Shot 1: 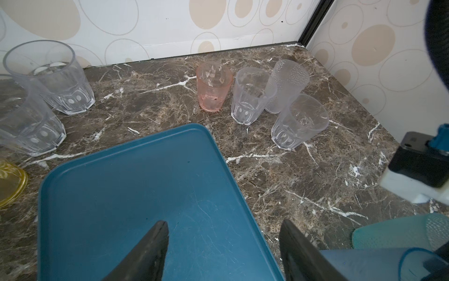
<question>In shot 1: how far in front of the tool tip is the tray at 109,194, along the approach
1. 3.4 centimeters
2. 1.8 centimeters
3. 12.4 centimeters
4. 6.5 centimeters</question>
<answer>3</answer>
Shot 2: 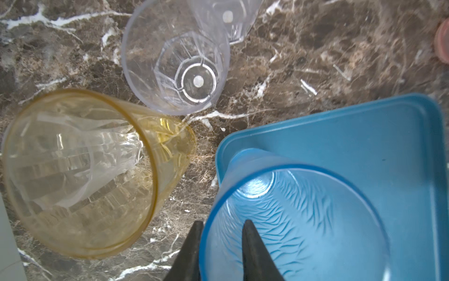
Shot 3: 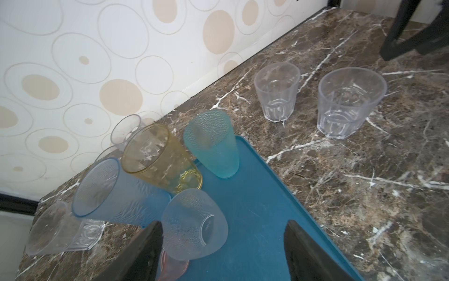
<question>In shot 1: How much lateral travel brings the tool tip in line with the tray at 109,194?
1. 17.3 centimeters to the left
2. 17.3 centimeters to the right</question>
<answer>1</answer>
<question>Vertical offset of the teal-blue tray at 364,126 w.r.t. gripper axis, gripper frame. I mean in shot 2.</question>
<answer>1.5 centimeters up.</answer>
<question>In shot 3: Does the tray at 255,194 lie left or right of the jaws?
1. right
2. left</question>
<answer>1</answer>
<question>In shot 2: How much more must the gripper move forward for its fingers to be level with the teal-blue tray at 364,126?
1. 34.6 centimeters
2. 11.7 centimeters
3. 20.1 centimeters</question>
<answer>2</answer>
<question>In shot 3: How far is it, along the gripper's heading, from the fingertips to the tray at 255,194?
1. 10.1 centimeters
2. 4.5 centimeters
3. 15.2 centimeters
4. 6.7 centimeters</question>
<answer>3</answer>
